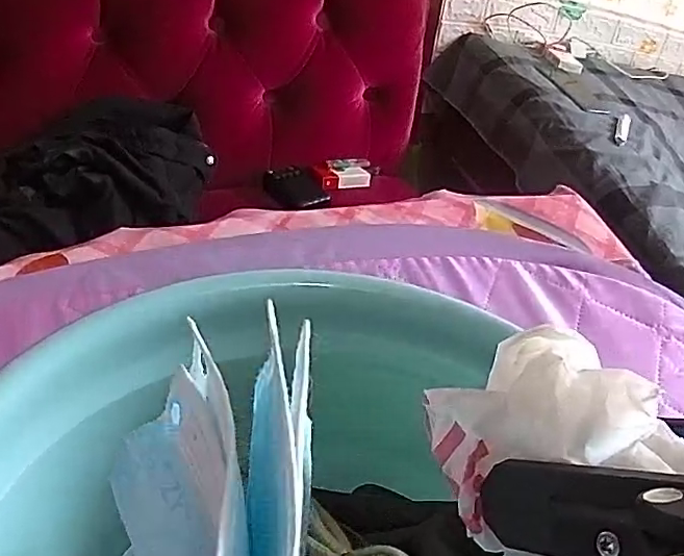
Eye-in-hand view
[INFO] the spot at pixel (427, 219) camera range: 470 mm
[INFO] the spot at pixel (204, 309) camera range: 218 mm
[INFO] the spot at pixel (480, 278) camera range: 394 mm
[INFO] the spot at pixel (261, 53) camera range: 992 mm
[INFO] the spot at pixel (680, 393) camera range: 353 mm
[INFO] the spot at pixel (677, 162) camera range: 1133 mm
